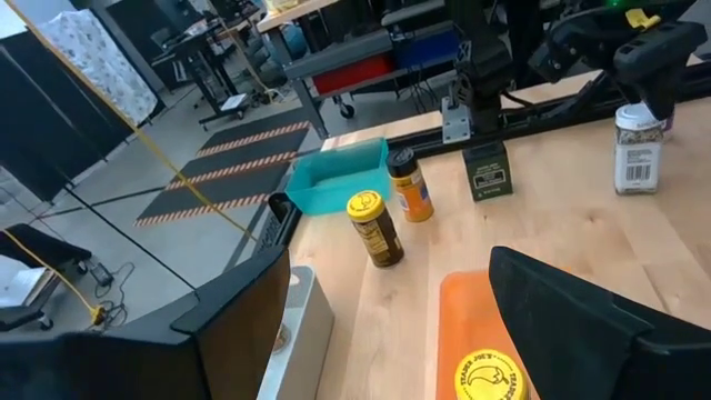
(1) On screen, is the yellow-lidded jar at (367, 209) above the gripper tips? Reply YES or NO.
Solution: YES
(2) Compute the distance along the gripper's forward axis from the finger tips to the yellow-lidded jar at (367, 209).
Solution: 333 mm
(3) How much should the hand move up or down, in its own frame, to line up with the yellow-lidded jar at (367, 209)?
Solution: down 108 mm
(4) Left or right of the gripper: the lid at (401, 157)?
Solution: right
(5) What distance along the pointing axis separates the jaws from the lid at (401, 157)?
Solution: 410 mm
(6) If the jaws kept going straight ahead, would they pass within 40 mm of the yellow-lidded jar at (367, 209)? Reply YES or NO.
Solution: NO
